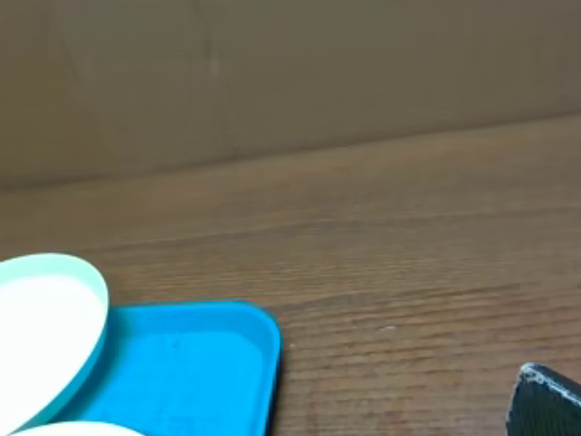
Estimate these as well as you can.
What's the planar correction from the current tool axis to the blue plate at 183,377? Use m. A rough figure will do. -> Left 0.03m, down 0.19m
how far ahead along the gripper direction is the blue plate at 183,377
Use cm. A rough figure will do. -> Around 21cm
